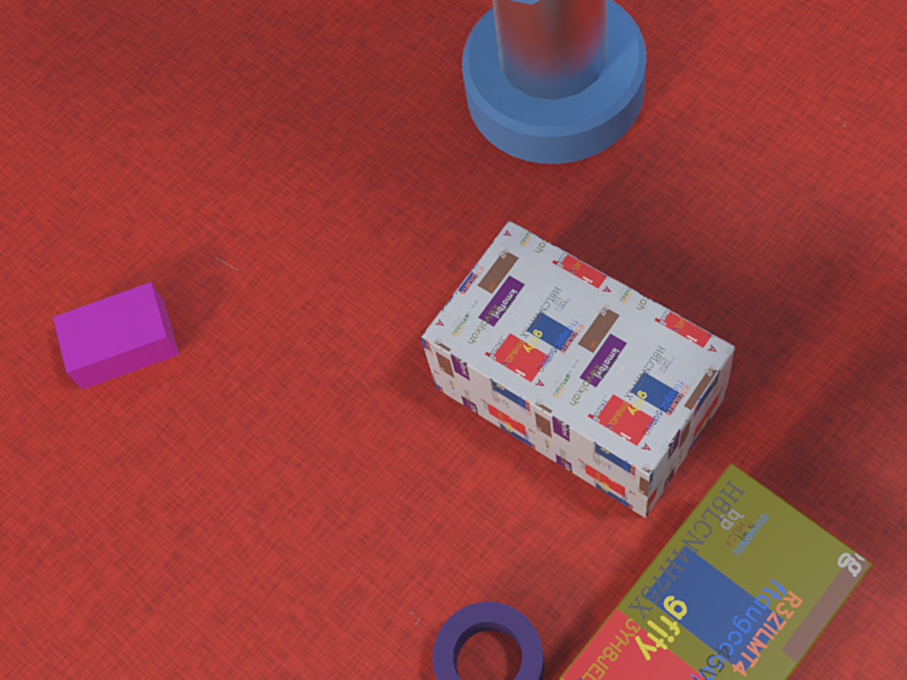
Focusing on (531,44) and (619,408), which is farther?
(531,44)

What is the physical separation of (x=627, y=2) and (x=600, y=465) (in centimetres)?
30.2

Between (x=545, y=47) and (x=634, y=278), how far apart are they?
129mm

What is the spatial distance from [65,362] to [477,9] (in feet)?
1.032

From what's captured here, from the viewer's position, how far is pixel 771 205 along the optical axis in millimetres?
703

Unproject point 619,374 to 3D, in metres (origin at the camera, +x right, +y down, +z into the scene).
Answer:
(0.076, 0.016, 0.602)

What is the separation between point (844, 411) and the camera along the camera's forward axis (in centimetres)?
65.2

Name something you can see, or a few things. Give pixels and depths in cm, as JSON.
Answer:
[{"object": "box", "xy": [578, 366], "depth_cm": 60.6}]

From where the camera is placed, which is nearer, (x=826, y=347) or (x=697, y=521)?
(x=697, y=521)

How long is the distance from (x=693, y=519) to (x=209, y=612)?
24.2 centimetres

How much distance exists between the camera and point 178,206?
742mm

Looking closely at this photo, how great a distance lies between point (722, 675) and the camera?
1.790ft

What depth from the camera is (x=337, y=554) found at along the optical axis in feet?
2.129

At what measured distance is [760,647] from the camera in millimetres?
549

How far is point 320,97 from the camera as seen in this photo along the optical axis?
76.3 cm

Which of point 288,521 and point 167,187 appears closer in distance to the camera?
point 288,521

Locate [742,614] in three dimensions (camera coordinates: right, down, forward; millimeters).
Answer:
(122, 116, 555)

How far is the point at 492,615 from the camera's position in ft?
1.999
